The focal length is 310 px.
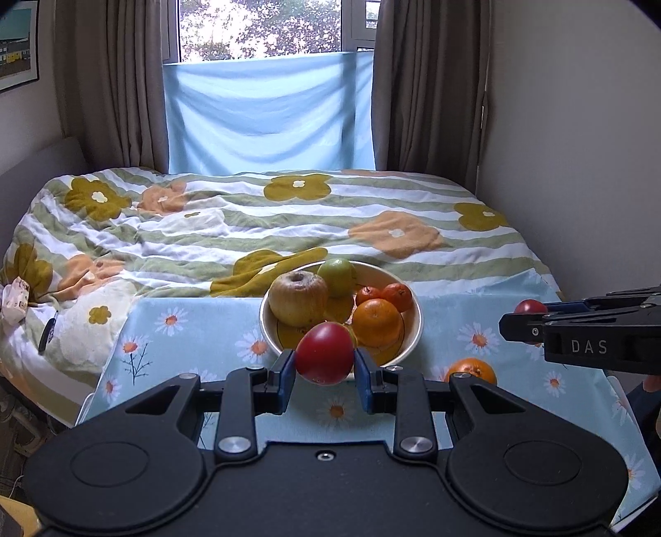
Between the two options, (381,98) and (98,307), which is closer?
(98,307)

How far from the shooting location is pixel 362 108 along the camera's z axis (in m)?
1.42

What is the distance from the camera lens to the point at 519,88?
2.938 feet

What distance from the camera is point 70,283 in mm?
732

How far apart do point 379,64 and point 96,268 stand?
1.44 metres

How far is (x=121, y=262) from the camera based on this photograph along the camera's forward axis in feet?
2.81

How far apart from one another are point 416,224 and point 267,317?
73.0 centimetres

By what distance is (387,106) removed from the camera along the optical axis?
1.29 metres

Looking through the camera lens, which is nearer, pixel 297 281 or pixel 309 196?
pixel 297 281

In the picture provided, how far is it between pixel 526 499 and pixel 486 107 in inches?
63.12

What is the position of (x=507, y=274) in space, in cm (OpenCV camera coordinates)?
(49.9, -3.5, 73.8)

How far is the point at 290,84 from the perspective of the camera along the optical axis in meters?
1.32

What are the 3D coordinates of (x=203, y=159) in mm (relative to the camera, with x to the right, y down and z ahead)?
(-688, -716, 1525)

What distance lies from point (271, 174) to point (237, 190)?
0.21 metres

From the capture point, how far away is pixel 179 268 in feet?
2.70

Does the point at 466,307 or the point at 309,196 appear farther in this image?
the point at 309,196

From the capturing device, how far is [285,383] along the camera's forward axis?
0.391 ft
